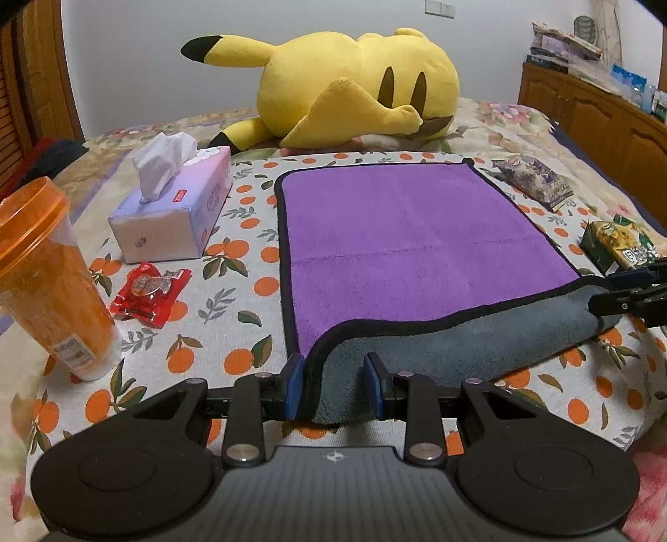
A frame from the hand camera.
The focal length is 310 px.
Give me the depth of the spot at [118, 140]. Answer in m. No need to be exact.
~0.56m
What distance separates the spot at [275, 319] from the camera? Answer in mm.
~217mm
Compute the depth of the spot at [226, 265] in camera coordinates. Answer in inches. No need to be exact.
~10in
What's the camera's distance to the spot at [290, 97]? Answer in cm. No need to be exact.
~42cm
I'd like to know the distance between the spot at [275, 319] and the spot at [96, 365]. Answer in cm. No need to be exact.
~14cm
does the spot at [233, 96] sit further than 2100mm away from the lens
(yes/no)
no
